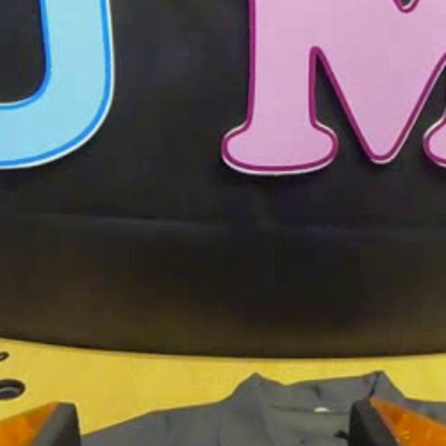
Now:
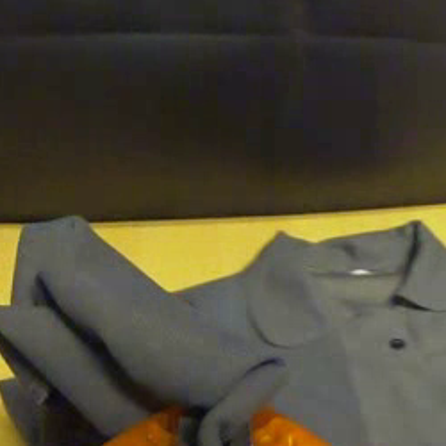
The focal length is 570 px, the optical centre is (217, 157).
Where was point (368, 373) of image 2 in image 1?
out of view
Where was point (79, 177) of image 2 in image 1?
[102, 316]
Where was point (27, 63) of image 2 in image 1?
[59, 231]
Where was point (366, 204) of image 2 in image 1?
[347, 353]
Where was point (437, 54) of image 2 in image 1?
[389, 234]
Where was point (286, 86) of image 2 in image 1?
[259, 259]
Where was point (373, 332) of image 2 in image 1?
out of view
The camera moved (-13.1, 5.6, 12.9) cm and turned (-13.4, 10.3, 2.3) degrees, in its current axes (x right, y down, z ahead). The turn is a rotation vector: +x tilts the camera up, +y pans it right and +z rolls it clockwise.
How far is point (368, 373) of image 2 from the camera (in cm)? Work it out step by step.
Same point in image 1: out of view, so can't triangulate
Depth ~ 40.2 cm
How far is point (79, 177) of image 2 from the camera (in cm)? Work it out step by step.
Same point in image 1: (102, 316)
Lens distortion: too large to triangulate
Depth ~ 58.6 cm
